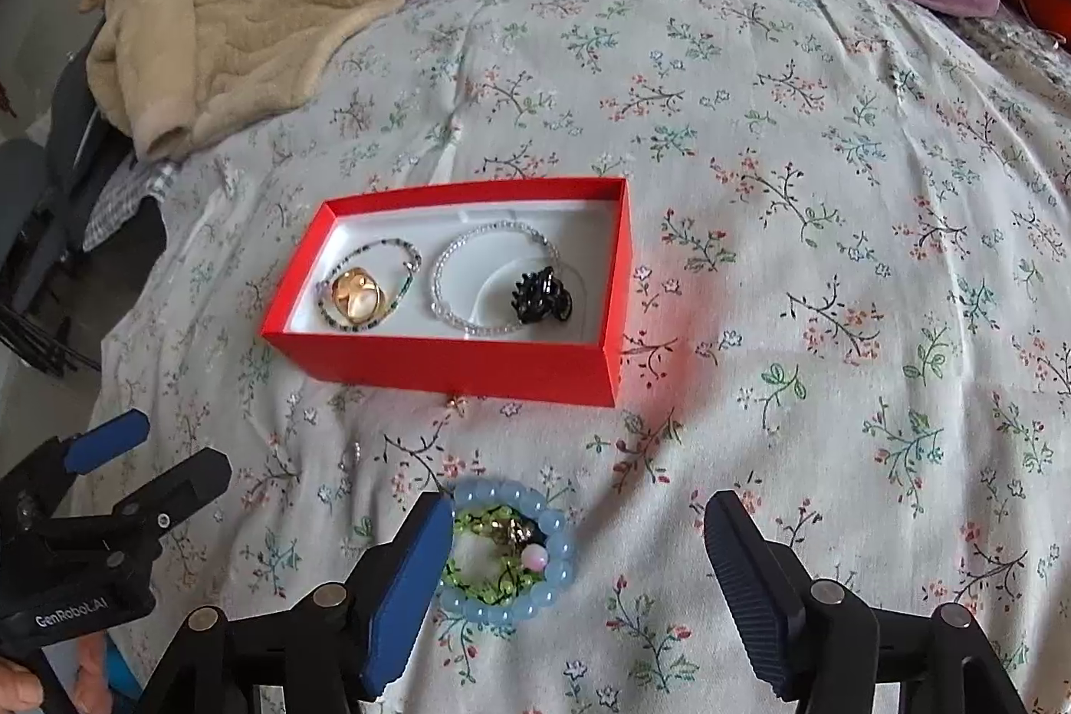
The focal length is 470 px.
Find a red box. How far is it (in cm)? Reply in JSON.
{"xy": [451, 364], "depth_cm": 20.1}
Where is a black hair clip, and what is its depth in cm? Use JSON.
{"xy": [539, 299], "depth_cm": 19.4}
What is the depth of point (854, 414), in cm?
19.0
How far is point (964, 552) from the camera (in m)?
0.152
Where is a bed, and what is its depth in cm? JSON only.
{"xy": [863, 245], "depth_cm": 22.6}
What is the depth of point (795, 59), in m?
0.276
